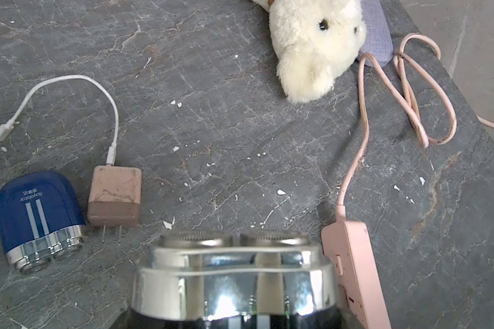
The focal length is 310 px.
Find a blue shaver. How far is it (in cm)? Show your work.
Pixel: (42, 227)
Opposite edges: (23, 176), (52, 258)
Size in pixels = sqrt((52 - 23)^2 + (258 - 176)^2) = 87 px
Real size: about 6.4 cm
Distance from the camera = focal length * real size / size in pixels = 310 * 6.4 / 87 = 22.8 cm
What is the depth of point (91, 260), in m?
0.265
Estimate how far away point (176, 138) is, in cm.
33.2
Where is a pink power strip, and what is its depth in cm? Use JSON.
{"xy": [344, 236], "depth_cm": 29.7}
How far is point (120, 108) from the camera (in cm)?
32.7
